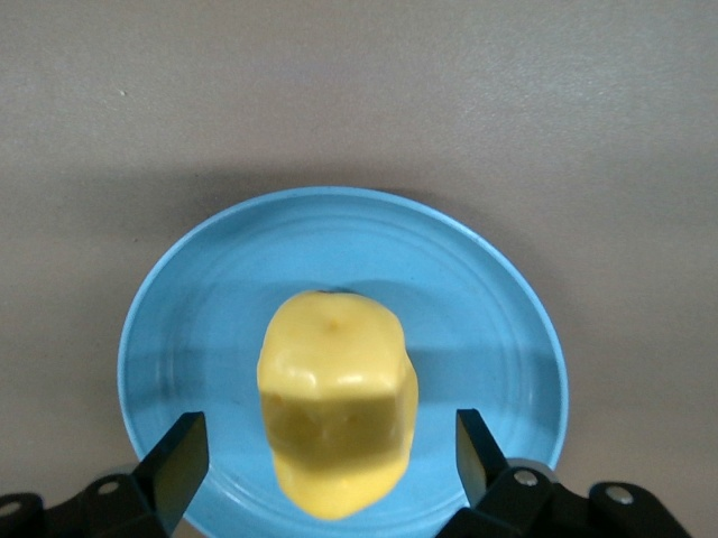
Of the blue plate near (x=472, y=293) and the point at (x=68, y=456), the camera is closer to the blue plate near (x=472, y=293).
Of the point at (x=484, y=466) and the point at (x=586, y=340), the camera is closer to the point at (x=484, y=466).
Of the potato near (x=333, y=386) and the point at (x=495, y=349), the camera is closer to the potato near (x=333, y=386).
Of the point at (x=402, y=487) and the point at (x=430, y=178), the camera is closer to the point at (x=430, y=178).
In camera coordinates, the point at (x=479, y=28) has a depth of 17.2 cm.
